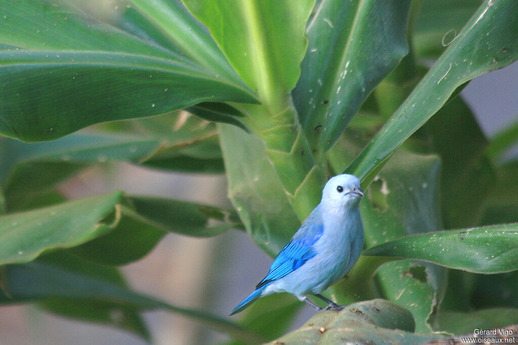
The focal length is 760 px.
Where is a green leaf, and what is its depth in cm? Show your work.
Pixel: (398, 219)
Edge pixels: (400, 150), (419, 331)
Span in pixels = sqrt((419 - 400)^2 + (331 - 150)^2) = 182 px
Actual span ≈ 17.1 cm
Depth = focal length * actual span / span in pixels = 760 * 17.1 / 182 = 71.4 cm
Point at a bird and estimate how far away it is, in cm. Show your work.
Pixel: (318, 247)
Edge pixels: (232, 314), (359, 179)
Span in pixels = sqrt((359 - 232)^2 + (314 - 179)^2) = 185 px
Actual span ≈ 15.0 cm
Depth = focal length * actual span / span in pixels = 760 * 15.0 / 185 = 61.6 cm
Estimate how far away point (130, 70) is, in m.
0.604
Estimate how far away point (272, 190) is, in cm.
69.1
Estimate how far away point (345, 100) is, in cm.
63.6
